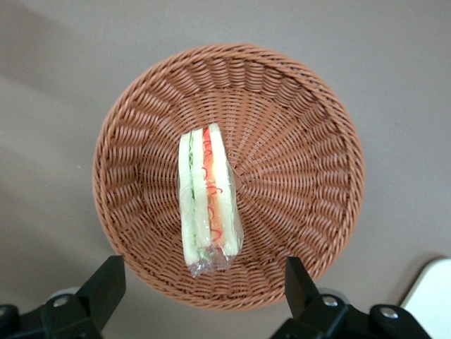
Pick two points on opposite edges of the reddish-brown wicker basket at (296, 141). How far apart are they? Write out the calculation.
Physical span: about 29.2 cm
Edges: (110, 242), (345, 111)
Apparent span = sqrt((345 - 110)^2 + (242 - 111)^2) = 269 px
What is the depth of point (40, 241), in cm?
36.3
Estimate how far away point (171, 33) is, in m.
0.32
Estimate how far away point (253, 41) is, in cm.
32.5
